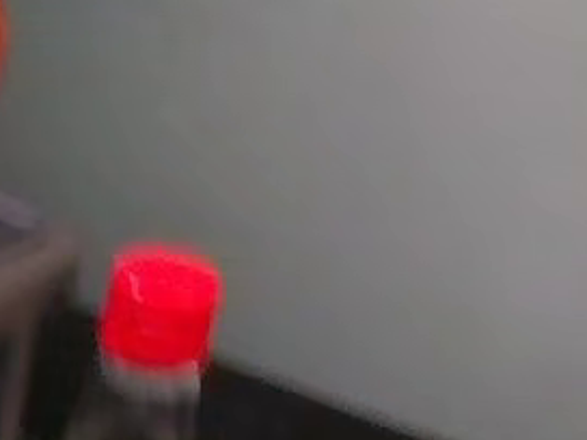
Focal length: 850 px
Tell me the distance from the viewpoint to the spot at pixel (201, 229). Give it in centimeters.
84.3 centimeters
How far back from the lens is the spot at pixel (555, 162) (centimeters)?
71.9 centimeters
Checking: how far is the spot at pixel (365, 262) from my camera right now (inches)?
31.5 inches
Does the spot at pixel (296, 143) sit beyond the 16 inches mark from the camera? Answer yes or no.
Yes
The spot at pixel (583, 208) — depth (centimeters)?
72.3 centimeters
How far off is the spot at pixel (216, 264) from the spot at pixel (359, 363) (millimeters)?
169 millimeters
